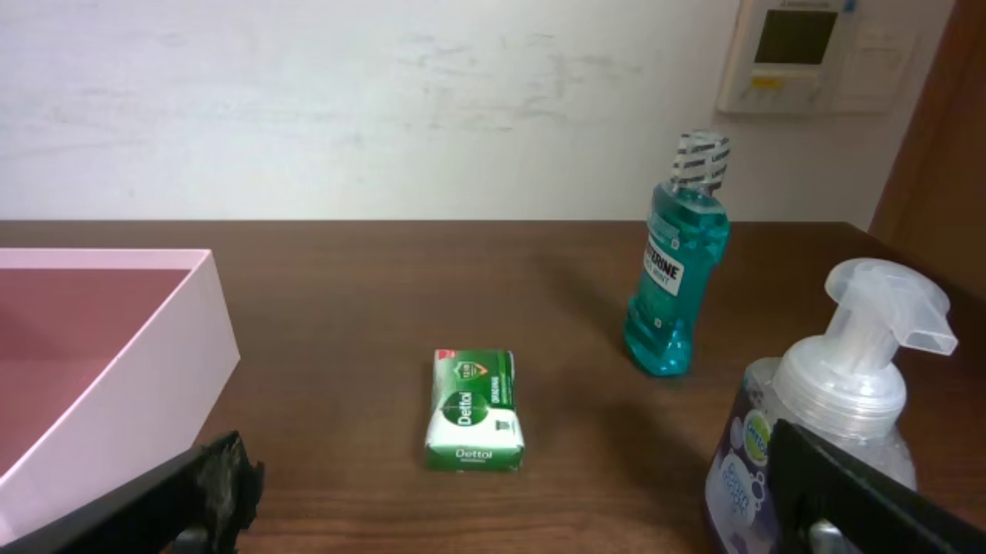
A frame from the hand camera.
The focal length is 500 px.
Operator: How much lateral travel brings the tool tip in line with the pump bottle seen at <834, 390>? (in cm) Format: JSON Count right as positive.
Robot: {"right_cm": 13.4}
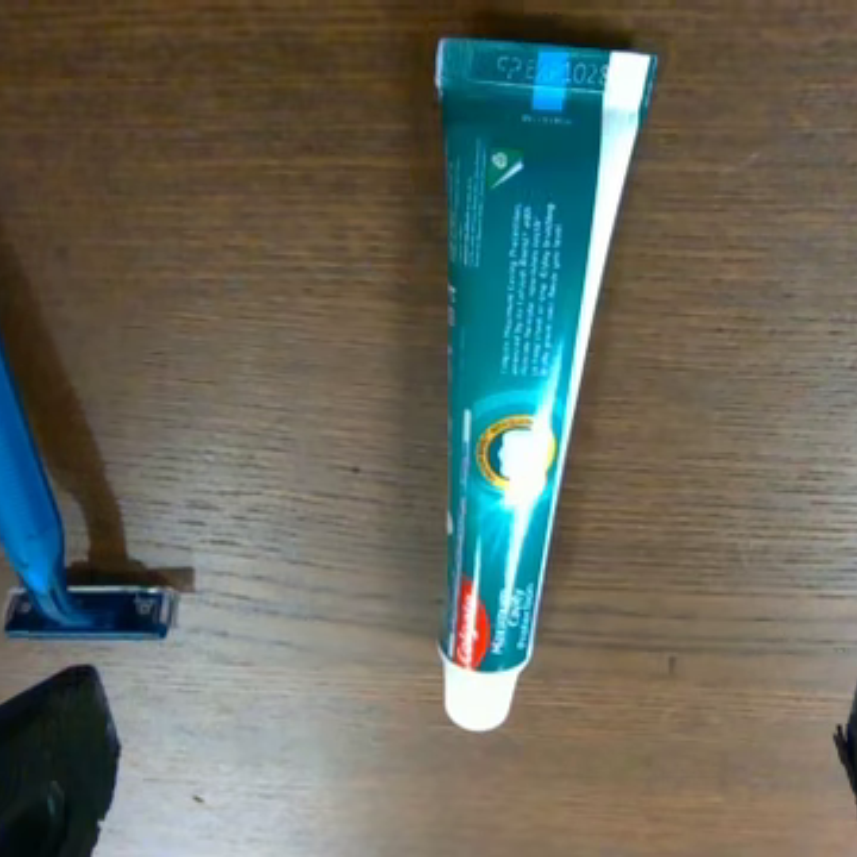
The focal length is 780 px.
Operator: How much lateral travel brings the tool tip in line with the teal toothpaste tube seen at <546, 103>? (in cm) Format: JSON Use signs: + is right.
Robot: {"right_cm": 1.0}
